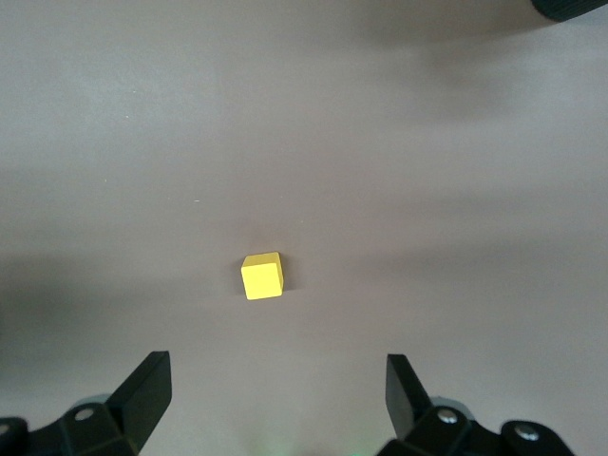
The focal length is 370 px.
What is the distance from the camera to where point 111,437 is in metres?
0.10

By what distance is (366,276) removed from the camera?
55.5 cm

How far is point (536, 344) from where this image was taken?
0.58 m

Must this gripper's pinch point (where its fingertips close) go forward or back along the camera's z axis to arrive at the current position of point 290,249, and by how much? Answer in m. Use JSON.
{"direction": "forward", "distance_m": 0.381}

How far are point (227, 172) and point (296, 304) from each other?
22.4 centimetres

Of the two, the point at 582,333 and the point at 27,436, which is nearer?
the point at 27,436

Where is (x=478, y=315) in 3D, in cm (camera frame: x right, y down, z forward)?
(26.9, 13.5, 57.2)

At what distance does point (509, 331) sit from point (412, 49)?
1.468 feet

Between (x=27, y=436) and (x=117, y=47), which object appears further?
(x=117, y=47)

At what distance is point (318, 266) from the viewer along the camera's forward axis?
552 mm

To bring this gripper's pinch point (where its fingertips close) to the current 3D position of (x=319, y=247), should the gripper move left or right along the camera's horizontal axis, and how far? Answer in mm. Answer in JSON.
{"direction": "right", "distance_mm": 30}

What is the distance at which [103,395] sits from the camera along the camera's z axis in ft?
2.02

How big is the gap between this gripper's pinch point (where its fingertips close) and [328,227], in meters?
0.38

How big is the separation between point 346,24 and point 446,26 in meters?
0.13

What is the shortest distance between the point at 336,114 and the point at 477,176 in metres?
0.22

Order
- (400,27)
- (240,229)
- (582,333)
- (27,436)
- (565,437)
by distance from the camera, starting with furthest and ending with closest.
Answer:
(565,437), (582,333), (240,229), (400,27), (27,436)

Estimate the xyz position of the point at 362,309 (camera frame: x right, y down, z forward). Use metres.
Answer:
(0.087, 0.124, 0.570)

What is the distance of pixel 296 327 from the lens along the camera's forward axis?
57.9 centimetres

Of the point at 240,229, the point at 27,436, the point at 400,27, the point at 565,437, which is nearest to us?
the point at 27,436

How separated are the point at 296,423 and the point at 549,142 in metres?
0.59

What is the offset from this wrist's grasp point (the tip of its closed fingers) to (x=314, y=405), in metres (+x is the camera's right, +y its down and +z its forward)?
(0.025, 0.237, 0.455)

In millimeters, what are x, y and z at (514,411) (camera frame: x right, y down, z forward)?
(355, 311, 621)

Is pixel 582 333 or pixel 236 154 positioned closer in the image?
pixel 236 154

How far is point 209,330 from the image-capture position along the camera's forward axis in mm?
581

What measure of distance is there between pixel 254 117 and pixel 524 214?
0.41 meters

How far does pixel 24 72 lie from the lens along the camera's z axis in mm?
481

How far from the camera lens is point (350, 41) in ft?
1.54
